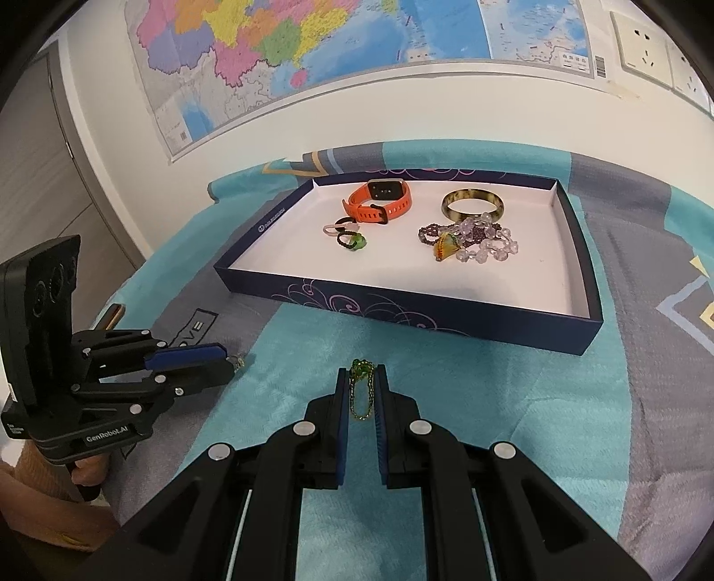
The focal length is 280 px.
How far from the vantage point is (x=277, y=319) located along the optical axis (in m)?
0.205

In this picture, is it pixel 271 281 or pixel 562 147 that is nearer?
pixel 271 281

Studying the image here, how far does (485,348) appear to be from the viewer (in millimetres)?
144

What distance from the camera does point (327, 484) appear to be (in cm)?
6.6

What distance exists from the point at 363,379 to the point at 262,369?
3.27 inches

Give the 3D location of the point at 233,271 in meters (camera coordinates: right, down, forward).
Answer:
(-0.107, -0.031, 0.214)

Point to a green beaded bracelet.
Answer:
(360, 389)

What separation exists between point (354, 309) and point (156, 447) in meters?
0.185

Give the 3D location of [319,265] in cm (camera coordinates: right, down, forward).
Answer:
(-3.5, -3.7, 23.6)

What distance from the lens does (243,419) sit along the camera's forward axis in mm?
151

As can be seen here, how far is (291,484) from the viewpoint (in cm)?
5.7

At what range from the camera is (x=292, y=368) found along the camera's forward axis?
0.556 feet

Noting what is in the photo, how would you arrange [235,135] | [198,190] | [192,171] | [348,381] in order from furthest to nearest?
[198,190]
[192,171]
[235,135]
[348,381]

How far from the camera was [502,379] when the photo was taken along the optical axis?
128mm

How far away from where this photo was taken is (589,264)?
4.94 inches

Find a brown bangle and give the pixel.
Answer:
(473,204)

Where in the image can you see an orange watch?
(379, 199)

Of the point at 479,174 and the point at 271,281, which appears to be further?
the point at 479,174

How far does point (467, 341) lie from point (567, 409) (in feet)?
0.235

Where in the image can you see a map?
(313, 54)

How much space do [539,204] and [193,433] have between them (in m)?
0.363
